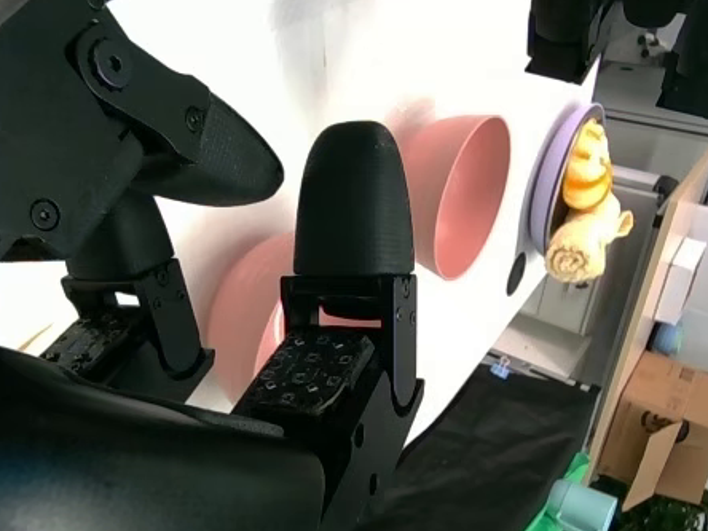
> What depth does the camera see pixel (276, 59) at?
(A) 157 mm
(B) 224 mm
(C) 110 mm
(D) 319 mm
D
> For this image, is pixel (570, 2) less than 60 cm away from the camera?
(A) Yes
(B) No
A
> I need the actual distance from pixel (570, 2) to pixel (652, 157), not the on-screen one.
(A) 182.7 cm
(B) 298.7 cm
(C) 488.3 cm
A
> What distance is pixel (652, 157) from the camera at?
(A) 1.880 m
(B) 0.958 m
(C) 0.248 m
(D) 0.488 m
A
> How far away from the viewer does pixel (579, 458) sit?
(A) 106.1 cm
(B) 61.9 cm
A
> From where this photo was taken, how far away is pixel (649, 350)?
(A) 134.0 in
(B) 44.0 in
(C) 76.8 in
C
